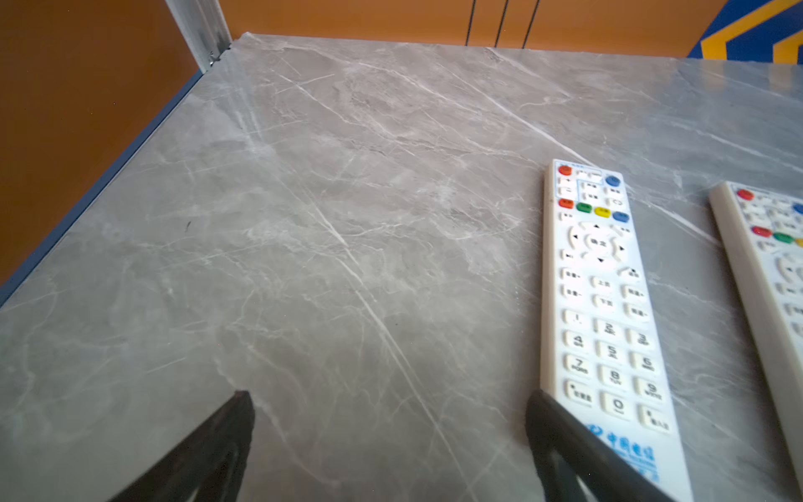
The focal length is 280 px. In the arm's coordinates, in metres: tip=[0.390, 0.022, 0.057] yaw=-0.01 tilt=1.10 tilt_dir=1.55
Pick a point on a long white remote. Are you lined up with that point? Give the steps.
Long white remote: at (603, 372)
Going straight down, the gripper lands at: (388, 425)
Offset right in the image ≈ 0.098 m
Offset up in the image ≈ 0.017 m
Image right, in the arm's axes = (cos(yaw), sin(yaw)) = (cos(-0.01), sin(-0.01)) = (1.000, -0.010)
Image up, in the arm's axes = (-sin(yaw), cos(yaw)) = (0.010, 1.000)
Move = offset right × image right + offset up × image up = 0.098 × (1.000, -0.010) + 0.017 × (0.010, 1.000) = (0.098, 0.016) m
New position = tip + move = (0.390, 0.022) + (0.098, 0.016) = (0.488, 0.038) m
Distance to move = √(0.098² + 0.016²) = 0.099 m
Lined up (within 0.02 m)? 0.099 ≥ 0.02, so no
